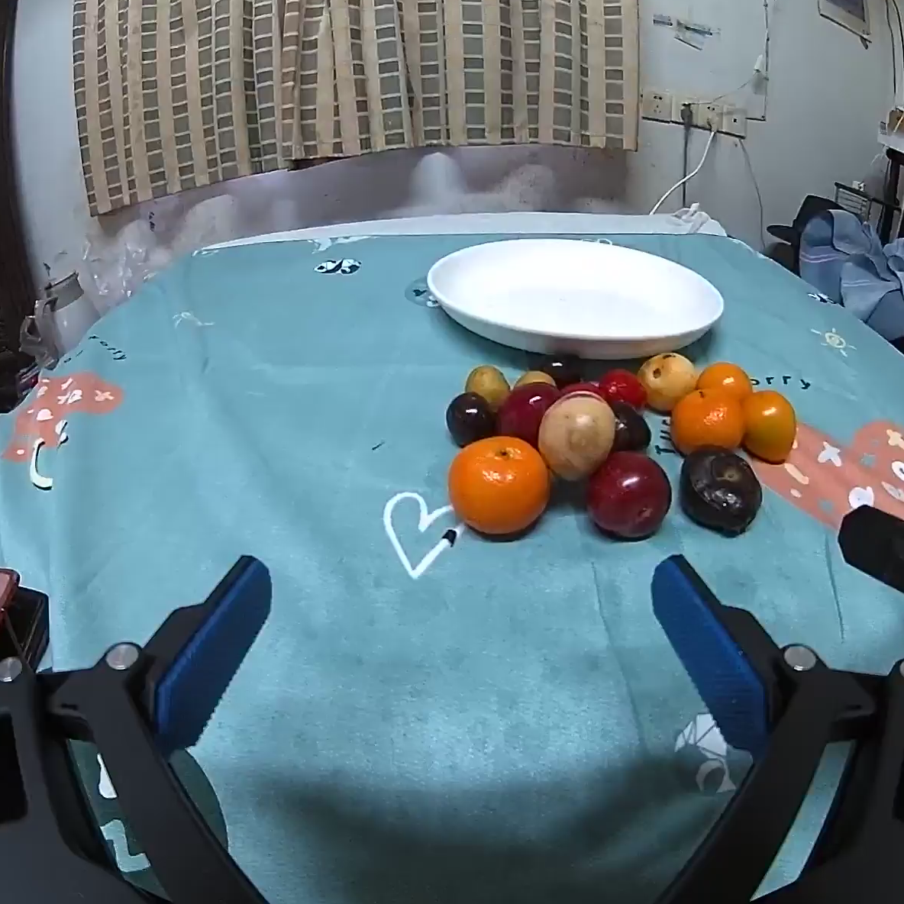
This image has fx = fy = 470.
[request] To make the pale yellow-brown fruit at <576, 434>'s bounding box enclose the dark wrinkled fruit at <720, 490> as well, do you extend it on the left or right side?
[reply] right
[request] Sliding the red plum straight sideways out of the frame, which way is the shorter trip, left or right?
[reply] right
